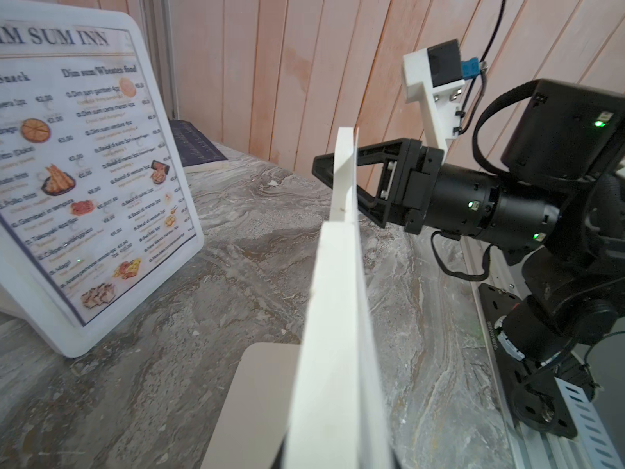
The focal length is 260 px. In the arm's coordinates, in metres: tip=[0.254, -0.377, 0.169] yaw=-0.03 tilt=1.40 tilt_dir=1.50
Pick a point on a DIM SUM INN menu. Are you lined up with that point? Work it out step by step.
DIM SUM INN menu: at (69, 158)
Where the gripper would land if lowered vertically: (335, 388)
Offset right in the image ≈ -0.194 m
Offset up in the image ≈ 0.140 m
Image right, in the arm's axes = (cos(yaw), sin(yaw)) = (cos(-0.03), sin(-0.03)) = (1.000, -0.030)
Image up, in the arm's axes = (-sin(yaw), cos(yaw)) = (0.030, 1.000)
Move = offset right * image right + offset up * image up = -0.194 * (1.000, -0.030) + 0.140 * (0.030, 1.000) = (-0.190, 0.146) m
Goal = tip + move = (0.254, -0.377) + (-0.190, 0.146) = (0.064, -0.231) m
Distance to move = sqrt((-0.190)^2 + 0.146^2) = 0.240 m
Lined up (within 0.02 m)? 0.240 >= 0.02, so no
